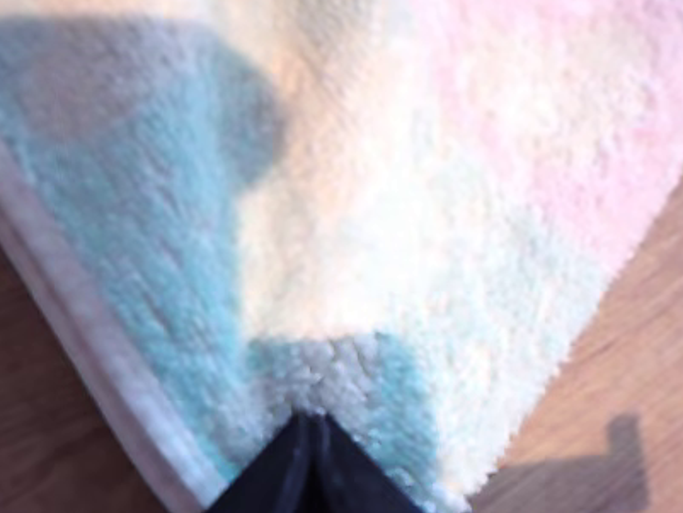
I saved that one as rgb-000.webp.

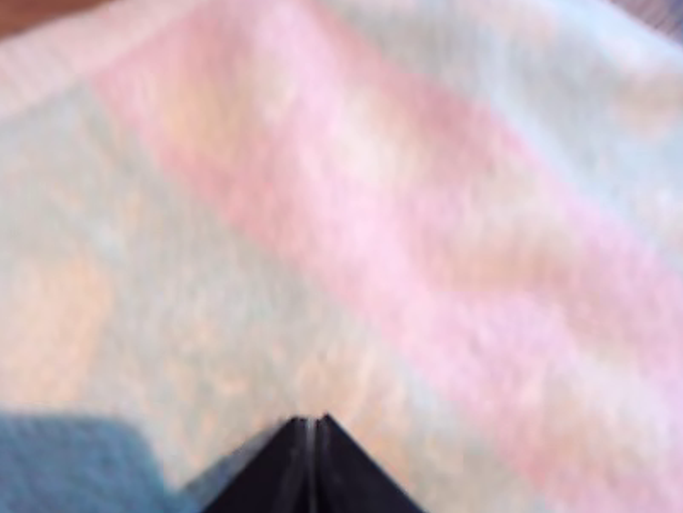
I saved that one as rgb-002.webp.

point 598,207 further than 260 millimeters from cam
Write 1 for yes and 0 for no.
0
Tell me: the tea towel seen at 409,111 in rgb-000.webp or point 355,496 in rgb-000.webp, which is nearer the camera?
point 355,496 in rgb-000.webp
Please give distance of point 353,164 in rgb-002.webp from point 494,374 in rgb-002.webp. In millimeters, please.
63
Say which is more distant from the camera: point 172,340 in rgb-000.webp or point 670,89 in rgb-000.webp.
point 670,89 in rgb-000.webp
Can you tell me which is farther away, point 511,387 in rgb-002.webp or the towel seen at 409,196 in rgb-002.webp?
towel seen at 409,196 in rgb-002.webp
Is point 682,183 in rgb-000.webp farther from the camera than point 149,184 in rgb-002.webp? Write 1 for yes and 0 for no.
0
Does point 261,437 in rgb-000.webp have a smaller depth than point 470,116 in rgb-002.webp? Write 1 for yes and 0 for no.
1
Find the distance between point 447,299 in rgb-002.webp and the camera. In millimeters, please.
182
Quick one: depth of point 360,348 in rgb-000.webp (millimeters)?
121
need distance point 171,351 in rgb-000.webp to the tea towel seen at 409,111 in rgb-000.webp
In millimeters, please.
55
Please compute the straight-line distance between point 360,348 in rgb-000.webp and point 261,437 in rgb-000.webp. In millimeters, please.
21
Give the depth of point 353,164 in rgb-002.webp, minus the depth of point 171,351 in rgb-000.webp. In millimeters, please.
81
